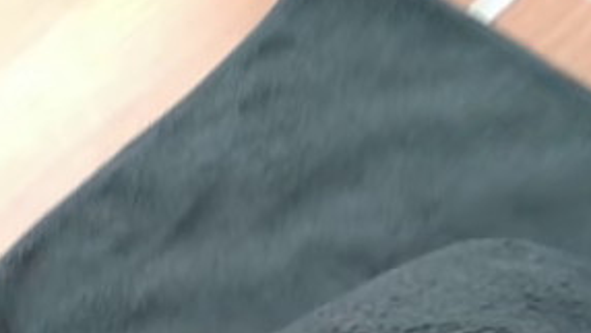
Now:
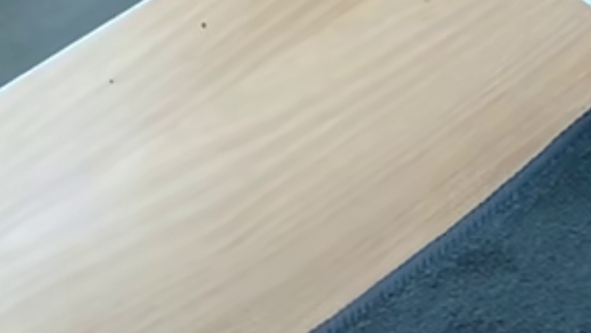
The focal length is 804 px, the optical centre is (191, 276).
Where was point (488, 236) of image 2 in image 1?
[277, 29]
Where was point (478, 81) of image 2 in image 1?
out of view
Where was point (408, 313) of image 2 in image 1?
[230, 84]
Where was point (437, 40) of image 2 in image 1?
out of view
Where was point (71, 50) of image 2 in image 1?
out of view
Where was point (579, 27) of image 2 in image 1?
out of view
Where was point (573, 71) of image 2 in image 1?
out of view
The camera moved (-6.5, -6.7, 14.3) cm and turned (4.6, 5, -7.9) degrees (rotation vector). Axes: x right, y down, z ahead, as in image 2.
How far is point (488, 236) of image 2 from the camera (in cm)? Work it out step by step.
Match in image 1: (277, 29)
Lens distortion: small
Without the rotation = (277, 29) rotated by (-4.6, -5, 7.9) degrees = (233, 108)
Shift in x = 233 - 488 = -255 px
Pixels from centre = 233 - 191 = 42 px
Depth = (focal length × move right - pixels from centre × move ahead) / shift = (804 × (-6.5) - 42 × 14.3) / (-255) = (-5226 - 600.6) / (-255) = -5826.6 / (-255) = 22.8 cm
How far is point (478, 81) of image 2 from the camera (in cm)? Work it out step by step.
Match in image 1: out of view, so can't triangulate
Depth by eye ≈ 26.1 cm
